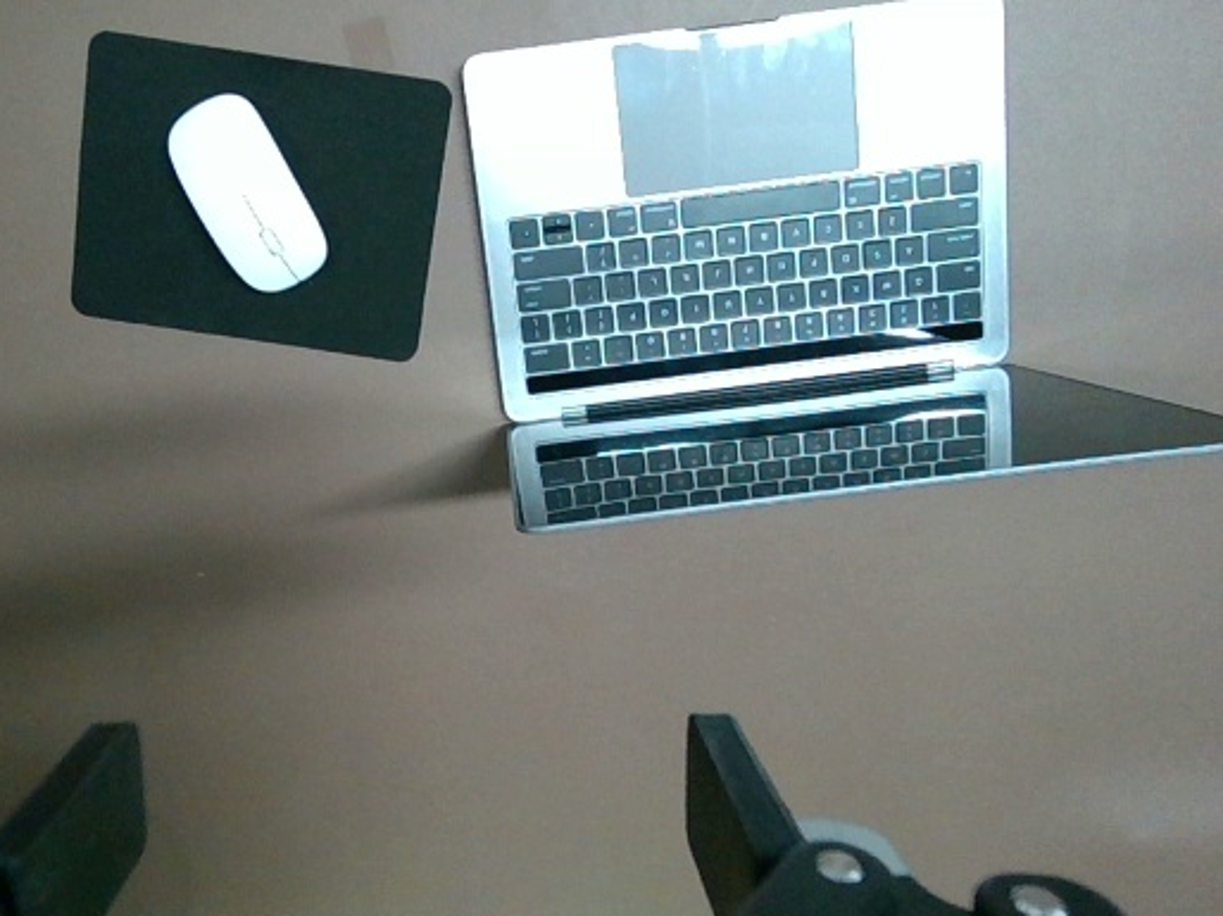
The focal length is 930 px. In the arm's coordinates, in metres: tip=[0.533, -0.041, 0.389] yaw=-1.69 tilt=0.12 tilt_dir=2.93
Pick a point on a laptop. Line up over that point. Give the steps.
Laptop: at (760, 215)
Going straight down, the gripper lands at: (468, 362)
Offset right in the image ≈ 0.169 m
Offset up in the image ≈ 0.084 m
Image right, in the arm's axes = (cos(yaw), sin(yaw)) = (cos(-1.69), sin(-1.69)) = (-0.119, -0.993)
Image up, in the arm's axes = (-sin(yaw), cos(yaw)) = (0.993, -0.119)
Move = offset right × image right + offset up × image up = 0.169 × (-0.119, -0.993) + 0.084 × (0.993, -0.119) = (0.063, -0.178) m
Goal = tip + move = (0.533, -0.041) + (0.063, -0.178) = (0.596, -0.219) m
Length of the move = √(0.063² + (-0.178)²) = 0.189 m
Lined up before the move (within 0.02 m)? 0.189 ≥ 0.02, so no
